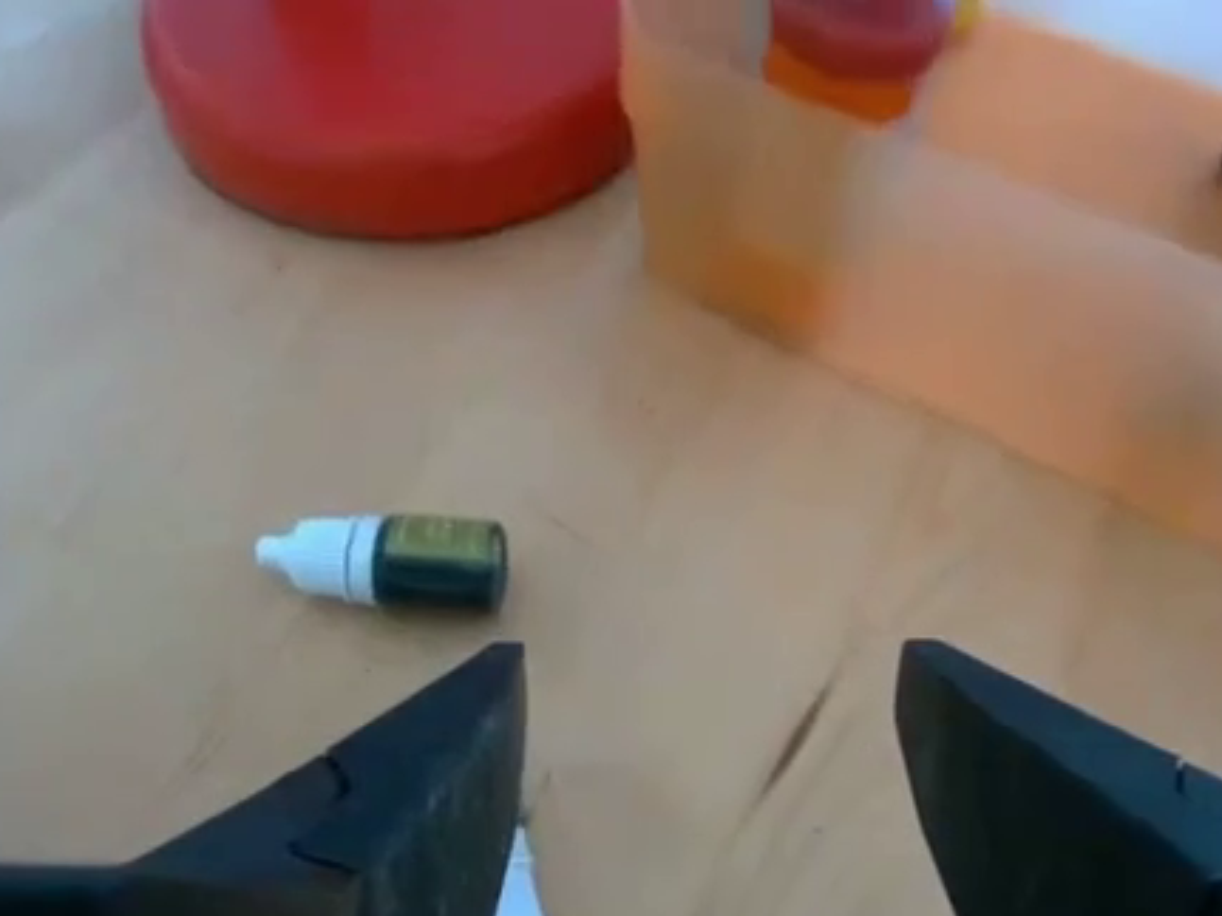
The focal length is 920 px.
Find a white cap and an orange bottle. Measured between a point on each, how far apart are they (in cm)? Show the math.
White cap: pixel (318, 554), depth ≈ 17.5 cm
Orange bottle: pixel (854, 46), depth ≈ 18.6 cm
Difference in the image plane ≈ 14.8 cm
Depth difference = 18.6 − 17.5 = 1.1 cm
Distance = √(difference in the image plane² + depth difference²) = √(14.8² + 1.1²) = 14.8 cm
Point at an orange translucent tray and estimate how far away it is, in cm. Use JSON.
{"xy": [985, 253], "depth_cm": 18.4}
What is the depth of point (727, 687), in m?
0.18
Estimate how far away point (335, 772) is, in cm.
7.1
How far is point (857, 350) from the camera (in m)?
0.22
